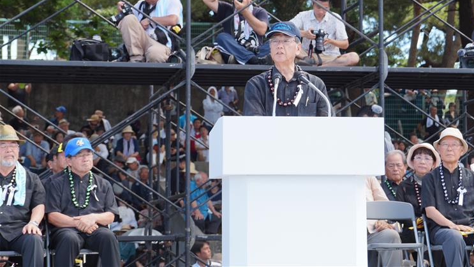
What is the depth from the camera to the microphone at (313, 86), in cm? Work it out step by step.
Opposite edges: (296, 70), (333, 114)
Physical span parallel to the image plane ≈ 37.1 cm
Span in the image = √((333 - 296)² + (114 - 70)²) = 57 px
Focal length ≈ 1900 px
Distance from the camera = focal length · physical span / span in the image = 1900 · 37.1 / 57 = 1236.7 cm
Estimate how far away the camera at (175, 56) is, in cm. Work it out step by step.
Opposite edges: (166, 61), (185, 61)
Physical span parallel to the image plane ≈ 19.2 cm
Span in the image = 185 - 166 = 19 px
Distance from the camera = focal length · physical span / span in the image = 1900 · 19.2 / 19 = 1920.0 cm
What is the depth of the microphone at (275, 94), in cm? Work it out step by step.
Opposite edges: (277, 77), (275, 116)
Physical span parallel to the image plane ≈ 25.7 cm
Span in the image = √((277 - 275)² + (116 - 77)²) = 39 px
Distance from the camera = focal length · physical span / span in the image = 1900 · 25.7 / 39 = 1252.1 cm
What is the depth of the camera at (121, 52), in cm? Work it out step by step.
Opposite edges: (110, 55), (129, 55)
Physical span parallel to the image plane ≈ 19.2 cm
Span in the image = 129 - 110 = 19 px
Distance from the camera = focal length · physical span / span in the image = 1900 · 19.2 / 19 = 1920.0 cm
